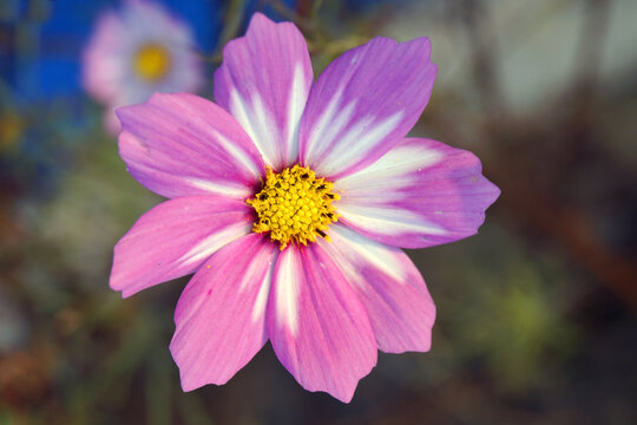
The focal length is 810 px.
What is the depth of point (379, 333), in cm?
14.1
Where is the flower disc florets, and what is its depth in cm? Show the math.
Position in the image: (294, 206)
Edge pixels: (248, 203), (340, 197)
Span in pixels = sqrt((340 - 248)**2 + (203 - 197)**2) = 92 px
Actual span ~ 1.6 cm
Depth = focal length * actual span / span in pixels = 810 * 1.6 / 92 = 14.1 cm
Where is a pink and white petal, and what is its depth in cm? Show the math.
Position in the image: (418, 195)
Edge pixels: (335, 204), (497, 187)
Span in pixels = sqrt((497 - 335)**2 + (204 - 187)**2) = 163 px
Actual span ~ 2.7 cm
Depth = focal length * actual span / span in pixels = 810 * 2.7 / 163 = 13.4 cm
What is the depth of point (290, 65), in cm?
13.0
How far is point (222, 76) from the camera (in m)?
0.130
